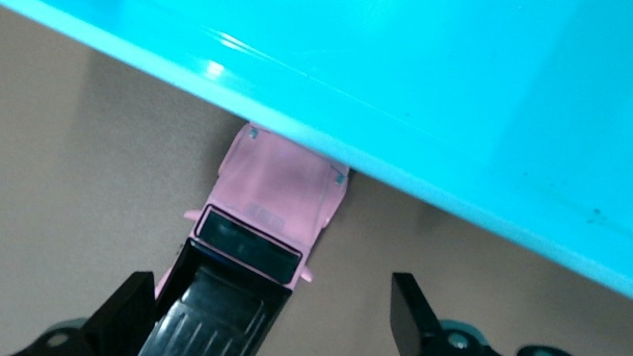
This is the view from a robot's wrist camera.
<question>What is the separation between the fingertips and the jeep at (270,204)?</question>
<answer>It's 1.8 inches.</answer>
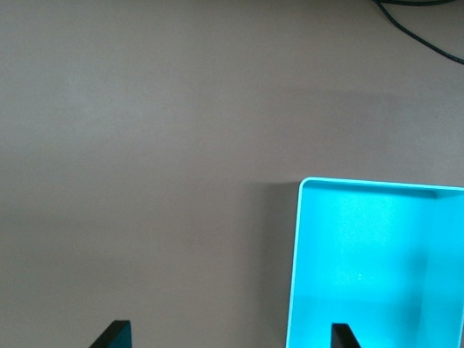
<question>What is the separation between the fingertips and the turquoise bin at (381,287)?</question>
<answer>It's 17.5 inches.</answer>
